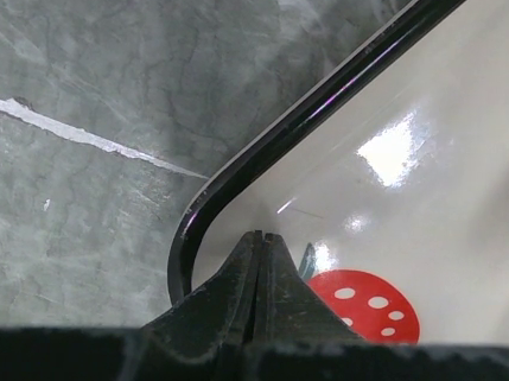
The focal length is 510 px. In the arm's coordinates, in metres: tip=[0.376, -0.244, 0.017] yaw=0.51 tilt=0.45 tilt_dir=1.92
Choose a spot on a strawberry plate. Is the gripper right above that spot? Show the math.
Strawberry plate: at (488, 178)
Going straight down, the gripper lands at: (264, 234)
Error right in the picture ~ 0.066 m
Error up in the picture ~ 0.017 m
Picture right, in the arm's axes = (cos(yaw), sin(yaw)) = (cos(0.51), sin(0.51)) = (0.873, 0.488)
Picture up, in the arm's axes = (-sin(yaw), cos(yaw)) = (-0.488, 0.873)
Move = error right * picture right + error up * picture up = 0.066 * (0.873, 0.488) + 0.017 * (-0.488, 0.873) = (0.049, 0.047) m
New position = tip + move = (0.376, -0.244) + (0.049, 0.047) = (0.425, -0.197) m
Distance to move = sqrt(0.049**2 + 0.047**2) = 0.068 m
Lined up (within 0.02 m)? 0.068 >= 0.02, so no
